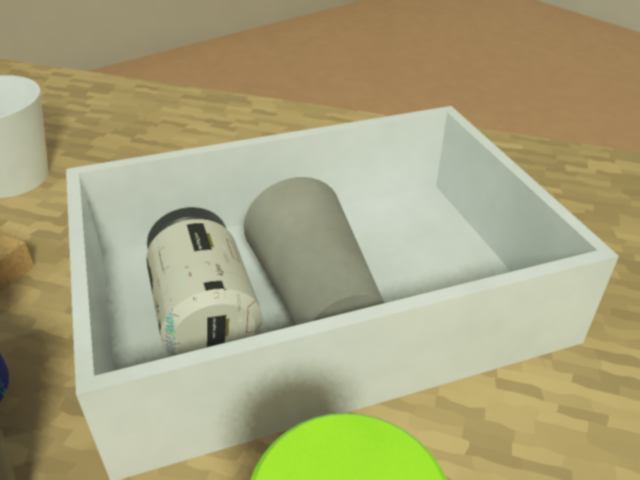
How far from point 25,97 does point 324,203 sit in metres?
0.312

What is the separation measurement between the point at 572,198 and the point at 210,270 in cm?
33.5

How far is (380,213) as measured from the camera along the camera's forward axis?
0.506m

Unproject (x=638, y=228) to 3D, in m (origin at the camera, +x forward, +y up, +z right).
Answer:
(0.497, 0.009, 0.259)

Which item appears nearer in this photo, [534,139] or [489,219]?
[489,219]

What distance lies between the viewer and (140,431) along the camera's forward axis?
0.306 m

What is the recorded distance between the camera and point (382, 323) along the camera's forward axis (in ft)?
1.045

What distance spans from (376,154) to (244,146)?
111 millimetres

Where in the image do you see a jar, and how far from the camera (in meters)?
[199, 282], 0.350 meters

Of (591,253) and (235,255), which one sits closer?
(591,253)

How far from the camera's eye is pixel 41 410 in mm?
358

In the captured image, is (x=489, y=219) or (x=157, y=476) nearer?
(x=157, y=476)

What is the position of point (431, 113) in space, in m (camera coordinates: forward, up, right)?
(0.490, 0.102, 0.090)

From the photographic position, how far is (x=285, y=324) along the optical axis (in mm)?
408

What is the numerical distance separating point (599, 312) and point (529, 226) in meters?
0.078

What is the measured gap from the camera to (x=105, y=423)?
0.966ft

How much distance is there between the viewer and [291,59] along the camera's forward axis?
3024mm

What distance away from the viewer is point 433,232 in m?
0.486
